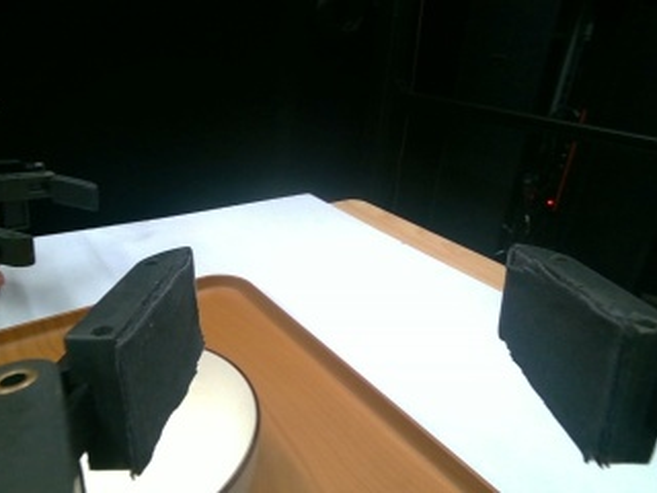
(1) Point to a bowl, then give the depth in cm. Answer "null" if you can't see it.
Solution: (208, 432), 20.1 centimetres
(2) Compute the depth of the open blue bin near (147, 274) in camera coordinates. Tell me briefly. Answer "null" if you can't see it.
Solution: null
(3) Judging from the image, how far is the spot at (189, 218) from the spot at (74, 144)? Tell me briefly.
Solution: About 62.6 centimetres.
